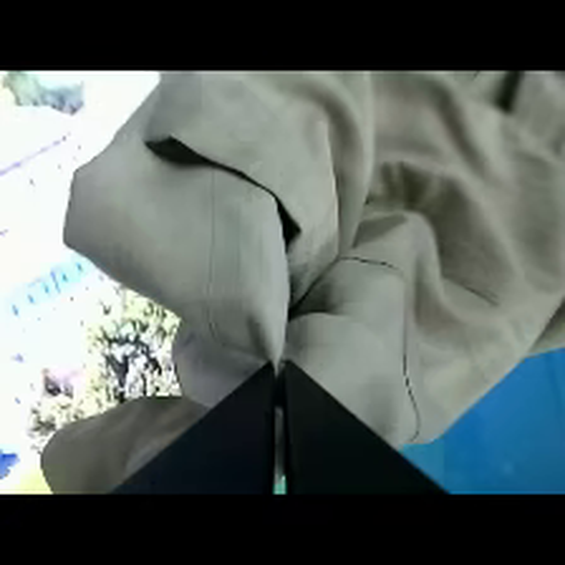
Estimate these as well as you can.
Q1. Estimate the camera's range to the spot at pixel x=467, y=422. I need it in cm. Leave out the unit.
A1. 42.0

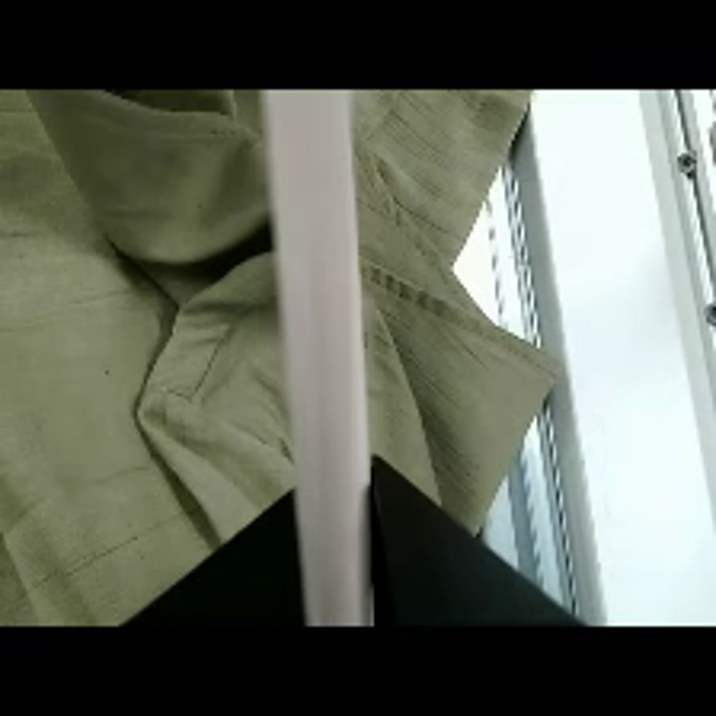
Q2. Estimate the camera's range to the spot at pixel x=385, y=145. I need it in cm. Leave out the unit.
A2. 28.3

